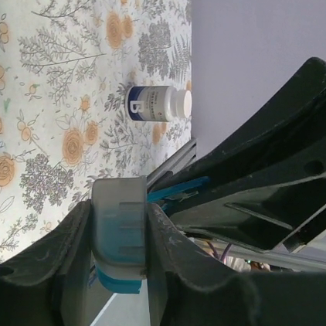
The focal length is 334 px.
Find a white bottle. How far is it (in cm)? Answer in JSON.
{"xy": [157, 104], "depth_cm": 45.8}
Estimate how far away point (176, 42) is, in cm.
66.1
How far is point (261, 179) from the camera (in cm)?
16.5
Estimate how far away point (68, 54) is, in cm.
35.2
